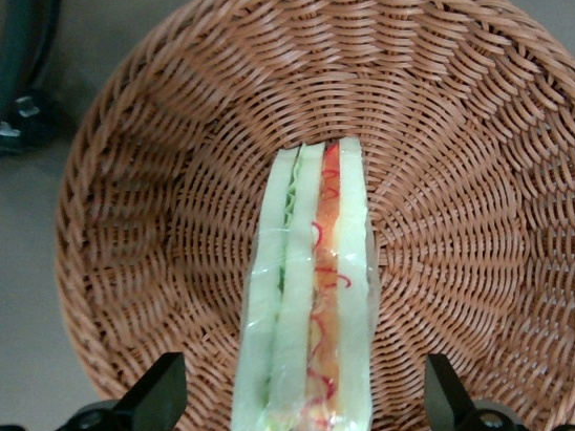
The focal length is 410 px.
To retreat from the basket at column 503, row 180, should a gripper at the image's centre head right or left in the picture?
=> left
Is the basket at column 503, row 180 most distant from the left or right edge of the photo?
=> left
